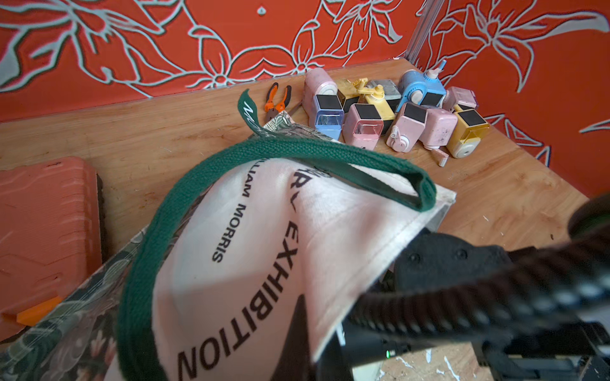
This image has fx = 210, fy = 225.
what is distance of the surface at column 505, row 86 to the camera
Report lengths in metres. about 0.604 metres
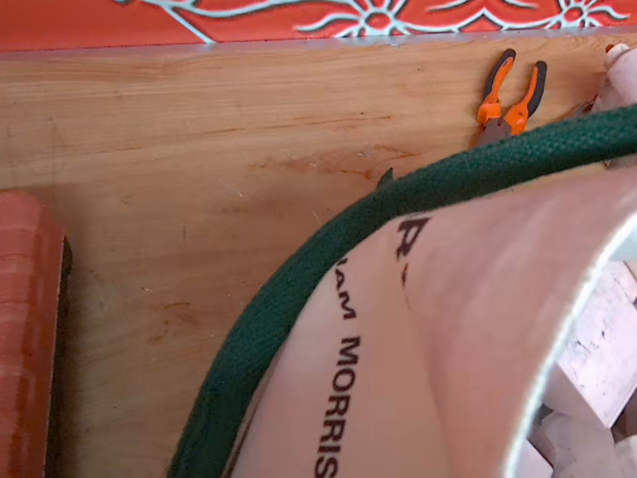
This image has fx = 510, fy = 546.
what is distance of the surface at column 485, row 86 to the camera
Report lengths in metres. about 0.457 metres
